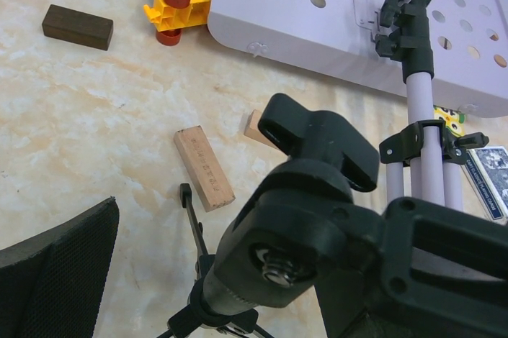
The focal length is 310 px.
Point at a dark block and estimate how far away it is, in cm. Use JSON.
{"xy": [77, 26], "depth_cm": 29.3}
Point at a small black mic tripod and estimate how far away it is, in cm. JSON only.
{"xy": [302, 231], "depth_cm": 7.4}
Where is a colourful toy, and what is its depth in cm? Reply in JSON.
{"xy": [176, 10], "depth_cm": 30.4}
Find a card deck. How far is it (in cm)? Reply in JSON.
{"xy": [493, 180], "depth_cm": 35.6}
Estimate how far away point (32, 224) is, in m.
0.223
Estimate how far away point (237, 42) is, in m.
0.323
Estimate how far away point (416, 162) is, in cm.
24.1
